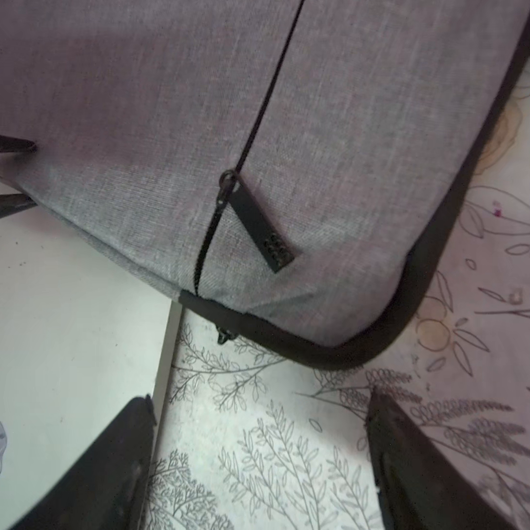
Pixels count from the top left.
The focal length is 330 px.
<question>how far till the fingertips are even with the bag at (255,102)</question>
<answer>About 6.1 centimetres, forward only.</answer>
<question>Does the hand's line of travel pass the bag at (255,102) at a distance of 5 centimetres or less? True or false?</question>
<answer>false</answer>
